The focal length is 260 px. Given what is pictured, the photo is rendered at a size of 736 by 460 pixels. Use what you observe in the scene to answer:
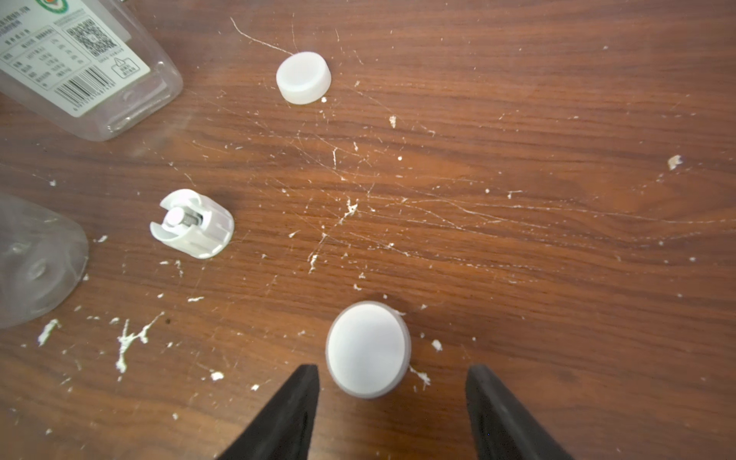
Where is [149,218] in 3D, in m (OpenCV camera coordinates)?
(-0.160, -0.009, 0.178)

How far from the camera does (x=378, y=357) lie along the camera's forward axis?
118mm

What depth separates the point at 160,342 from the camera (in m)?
0.145

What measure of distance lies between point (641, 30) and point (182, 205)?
0.345 m

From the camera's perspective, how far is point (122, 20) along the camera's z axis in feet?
0.580

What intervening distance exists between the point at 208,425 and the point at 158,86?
0.236 m

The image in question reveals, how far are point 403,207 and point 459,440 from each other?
0.112m

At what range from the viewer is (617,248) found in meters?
0.138

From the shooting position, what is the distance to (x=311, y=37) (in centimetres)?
23.5

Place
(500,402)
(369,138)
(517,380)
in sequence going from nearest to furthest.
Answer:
1. (500,402)
2. (517,380)
3. (369,138)

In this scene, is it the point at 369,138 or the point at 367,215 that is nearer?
the point at 367,215

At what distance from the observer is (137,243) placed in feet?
0.562

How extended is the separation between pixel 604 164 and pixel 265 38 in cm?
29.0

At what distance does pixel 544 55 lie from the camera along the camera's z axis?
0.198 meters

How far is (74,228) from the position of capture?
0.174 metres

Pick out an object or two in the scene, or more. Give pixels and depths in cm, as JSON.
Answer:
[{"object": "flat white cap", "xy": [368, 351], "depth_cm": 11.9}, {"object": "ribbed nozzle cap", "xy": [193, 223], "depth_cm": 15.0}]

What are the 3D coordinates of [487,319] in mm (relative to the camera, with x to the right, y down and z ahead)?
(54, 42, 132)

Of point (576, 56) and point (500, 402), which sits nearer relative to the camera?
point (500, 402)
